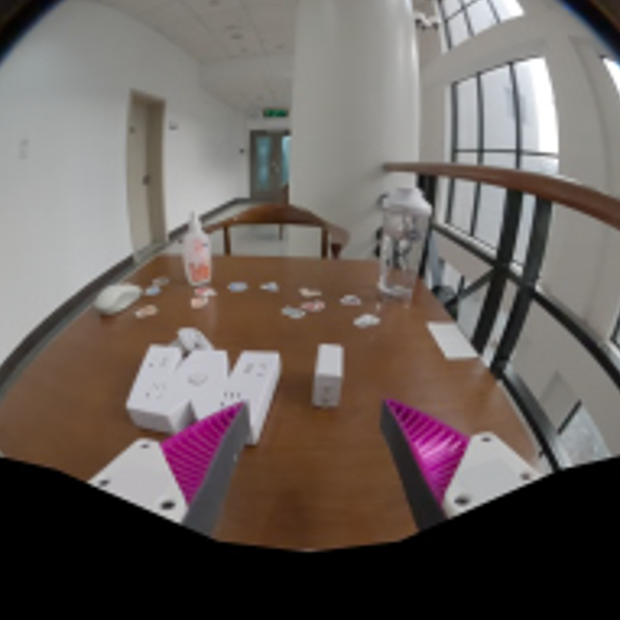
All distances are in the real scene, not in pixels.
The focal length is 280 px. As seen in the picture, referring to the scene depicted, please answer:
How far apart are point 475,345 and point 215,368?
599 mm

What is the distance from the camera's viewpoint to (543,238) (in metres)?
0.374

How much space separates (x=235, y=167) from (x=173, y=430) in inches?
288.56

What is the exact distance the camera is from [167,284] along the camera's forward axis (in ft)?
1.810

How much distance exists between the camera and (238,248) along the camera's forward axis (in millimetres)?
3707

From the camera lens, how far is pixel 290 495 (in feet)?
0.643

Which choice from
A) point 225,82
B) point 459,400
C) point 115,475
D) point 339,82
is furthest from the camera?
point 225,82

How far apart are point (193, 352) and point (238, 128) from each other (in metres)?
7.745

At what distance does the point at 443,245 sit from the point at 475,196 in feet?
4.033

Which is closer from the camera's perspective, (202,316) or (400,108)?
(202,316)

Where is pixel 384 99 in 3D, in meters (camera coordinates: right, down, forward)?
(0.410, -1.137, 1.184)

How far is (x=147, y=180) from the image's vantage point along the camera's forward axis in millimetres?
3061

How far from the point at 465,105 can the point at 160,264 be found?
6463mm

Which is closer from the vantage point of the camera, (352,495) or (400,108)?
(352,495)

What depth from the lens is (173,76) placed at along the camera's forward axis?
261.0 centimetres

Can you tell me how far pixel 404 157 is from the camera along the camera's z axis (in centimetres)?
137.6

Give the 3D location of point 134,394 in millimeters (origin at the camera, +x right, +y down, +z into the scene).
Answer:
(-173, 86, 234)

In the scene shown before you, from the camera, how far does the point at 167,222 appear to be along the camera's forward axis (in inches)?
139.11

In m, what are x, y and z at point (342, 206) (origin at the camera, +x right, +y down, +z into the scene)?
(0.176, -0.559, 1.458)

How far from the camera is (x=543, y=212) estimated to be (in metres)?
0.356

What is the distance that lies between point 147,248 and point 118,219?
89.5 centimetres

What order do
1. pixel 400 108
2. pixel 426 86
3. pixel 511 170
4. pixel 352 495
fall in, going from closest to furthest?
1. pixel 352 495
2. pixel 511 170
3. pixel 400 108
4. pixel 426 86

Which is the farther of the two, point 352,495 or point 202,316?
point 202,316
